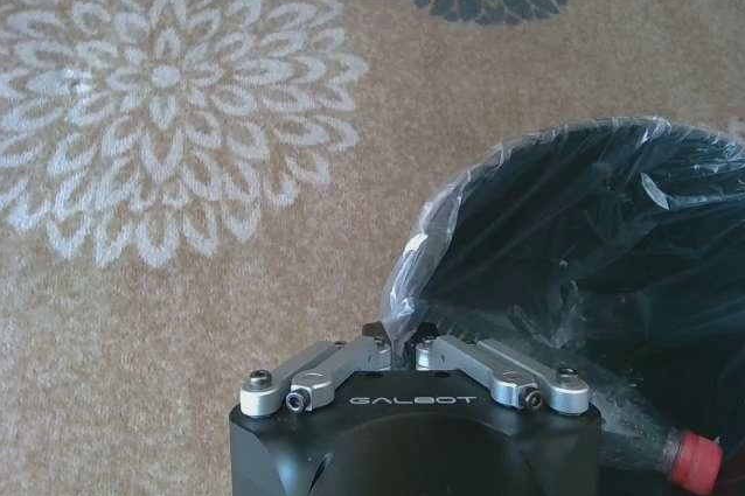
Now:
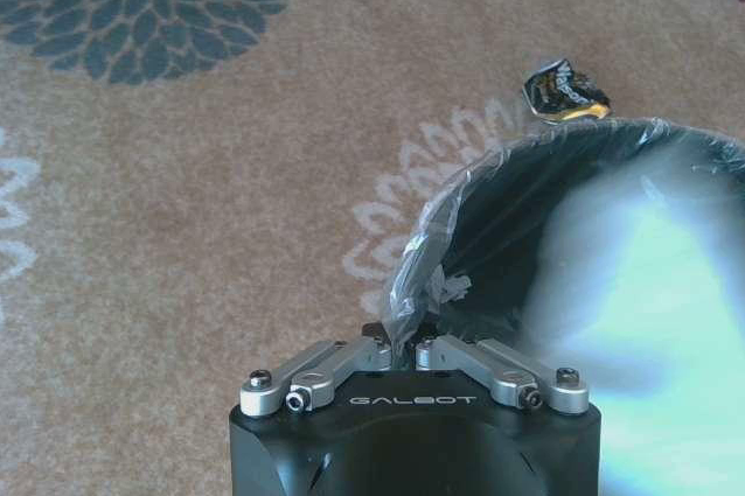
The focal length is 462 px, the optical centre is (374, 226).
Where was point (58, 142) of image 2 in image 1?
[385, 52]
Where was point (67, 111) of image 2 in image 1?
[394, 28]
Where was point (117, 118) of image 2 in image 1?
[434, 45]
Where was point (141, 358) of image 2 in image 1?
hidden
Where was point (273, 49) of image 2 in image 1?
[572, 22]
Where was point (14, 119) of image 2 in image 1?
[353, 24]
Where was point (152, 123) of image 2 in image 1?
[462, 57]
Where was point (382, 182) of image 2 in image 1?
hidden
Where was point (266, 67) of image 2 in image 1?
[564, 35]
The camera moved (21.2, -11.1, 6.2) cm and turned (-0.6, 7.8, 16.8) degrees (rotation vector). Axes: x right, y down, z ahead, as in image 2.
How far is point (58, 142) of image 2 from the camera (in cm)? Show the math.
Same point in image 1: (385, 52)
Lens distortion: small
Without the rotation = (385, 52) rotated by (0.6, -7.8, -16.8) degrees = (270, 58)
Shift in x = 270 - 58 = 212 px
Pixels from centre = 270 - 374 = -104 px
Depth = (focal length · move right - pixels from centre · move ahead) / shift = (462 · 21.2 - (-104) · 6.2) / 212 = (9794.4 - (-644.8)) / 212 = 10439.2 / 212 = 49.2 cm
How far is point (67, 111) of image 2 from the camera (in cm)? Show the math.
Same point in image 1: (394, 28)
Lens distortion: small
Without the rotation = (394, 28) rotated by (0.6, -7.8, -16.8) degrees = (272, 32)
Shift in x = 272 - 67 = 205 px
Pixels from centre = 272 - 374 = -102 px
Depth = (focal length · move right - pixels from centre · move ahead) / shift = (462 · 21.2 - (-102) · 6.2) / 205 = (9794.4 - (-632.4)) / 205 = 10426.8 / 205 = 50.9 cm
